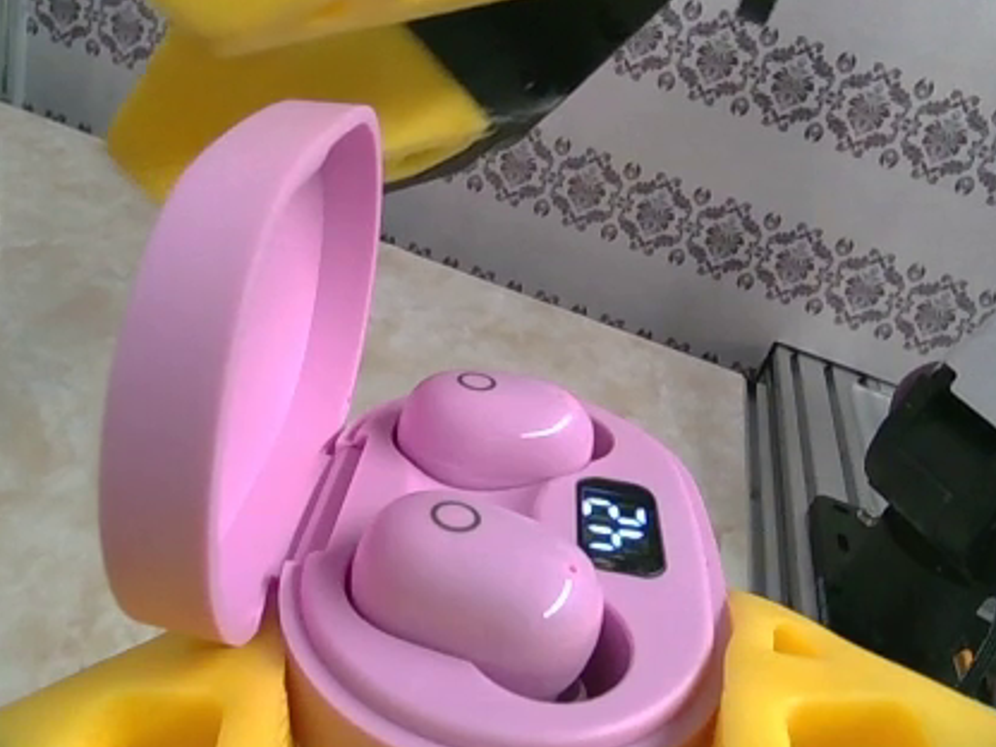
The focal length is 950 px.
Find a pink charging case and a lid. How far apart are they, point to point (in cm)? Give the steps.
Pink charging case: at (240, 494), depth ≈ 8.4 cm
Lid: at (240, 338), depth ≈ 6.2 cm
Gap across the image ≈ 1.6 cm
Depth gap = 8.4 - 6.2 = 2.2 cm
Total distance = √(gap across the image² + depth gap²) = √(1.6² + 2.2²) = 2.7 cm
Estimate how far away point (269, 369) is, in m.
0.094
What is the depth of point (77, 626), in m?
0.376
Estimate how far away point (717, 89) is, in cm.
71.6
